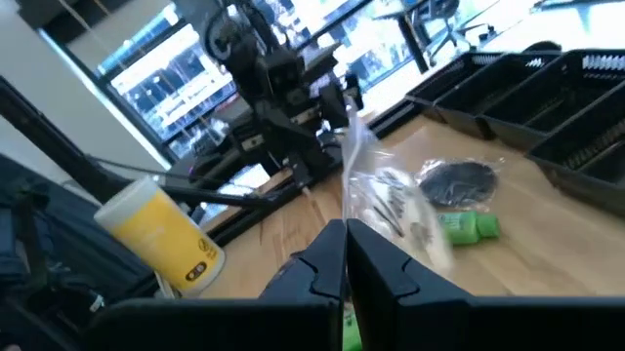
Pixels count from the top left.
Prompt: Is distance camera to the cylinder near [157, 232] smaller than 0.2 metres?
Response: No

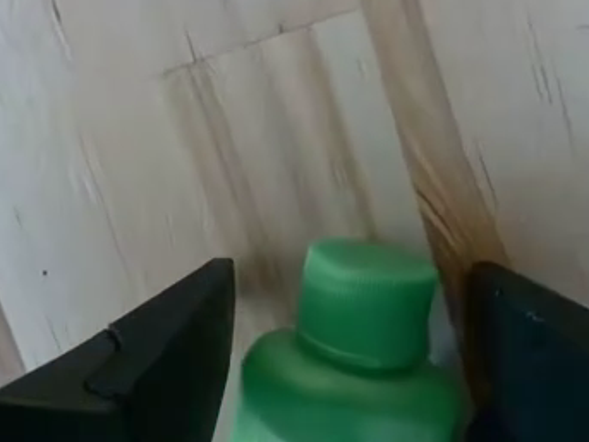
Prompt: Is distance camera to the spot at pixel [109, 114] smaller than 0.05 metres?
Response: No

